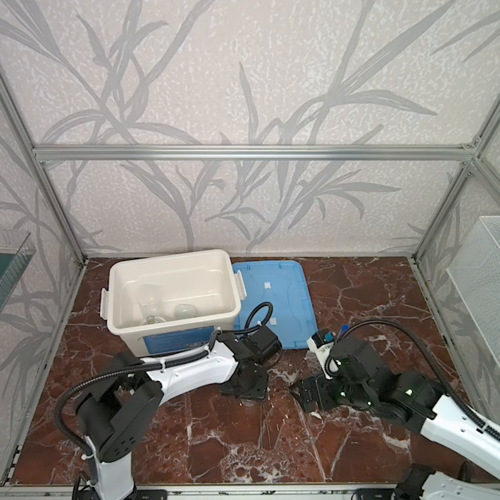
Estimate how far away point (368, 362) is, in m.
0.574
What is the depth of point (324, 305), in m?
1.109
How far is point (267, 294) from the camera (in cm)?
113.3
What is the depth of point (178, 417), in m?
0.883
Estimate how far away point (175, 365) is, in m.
0.537
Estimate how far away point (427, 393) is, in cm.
53.6
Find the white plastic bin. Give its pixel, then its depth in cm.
(168, 303), 112.7 cm
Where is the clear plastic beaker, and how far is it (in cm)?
(148, 298), 101.8 cm
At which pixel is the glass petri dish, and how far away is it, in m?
(185, 311), 1.069 m
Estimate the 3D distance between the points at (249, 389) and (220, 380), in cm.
17.8
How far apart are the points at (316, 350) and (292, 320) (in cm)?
36.0
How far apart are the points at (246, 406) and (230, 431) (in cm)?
7.3
